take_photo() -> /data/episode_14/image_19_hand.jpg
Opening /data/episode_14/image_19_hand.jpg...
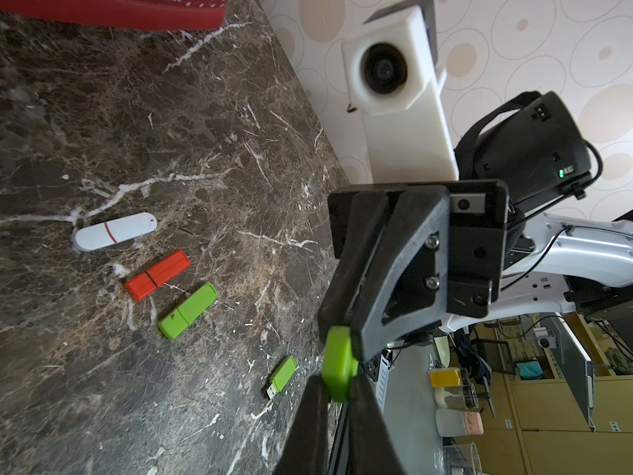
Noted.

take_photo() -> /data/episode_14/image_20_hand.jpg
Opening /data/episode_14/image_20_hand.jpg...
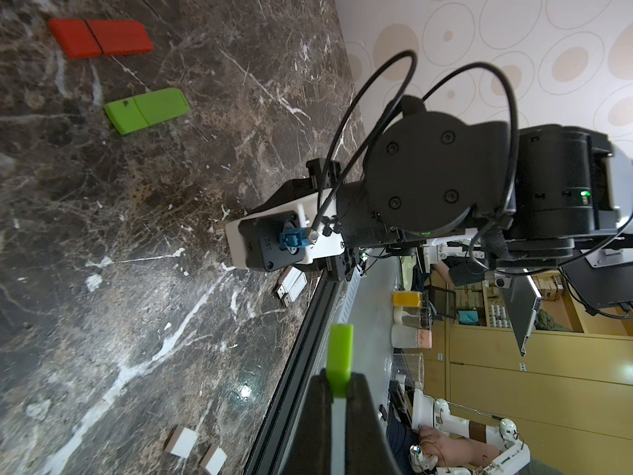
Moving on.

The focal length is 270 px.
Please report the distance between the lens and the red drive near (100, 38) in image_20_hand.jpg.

about 17.4 centimetres

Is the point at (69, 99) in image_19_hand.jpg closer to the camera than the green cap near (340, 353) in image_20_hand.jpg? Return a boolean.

false

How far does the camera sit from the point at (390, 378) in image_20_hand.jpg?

about 77.0 centimetres

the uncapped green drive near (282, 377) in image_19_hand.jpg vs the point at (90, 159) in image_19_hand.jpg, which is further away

the uncapped green drive near (282, 377) in image_19_hand.jpg

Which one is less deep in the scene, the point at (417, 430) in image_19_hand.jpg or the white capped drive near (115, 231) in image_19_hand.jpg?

the white capped drive near (115, 231) in image_19_hand.jpg

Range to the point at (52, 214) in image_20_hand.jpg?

about 15.8 centimetres

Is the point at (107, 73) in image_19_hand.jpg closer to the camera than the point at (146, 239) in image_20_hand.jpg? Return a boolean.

false

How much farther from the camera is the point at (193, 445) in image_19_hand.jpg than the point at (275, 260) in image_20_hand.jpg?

7.0 centimetres

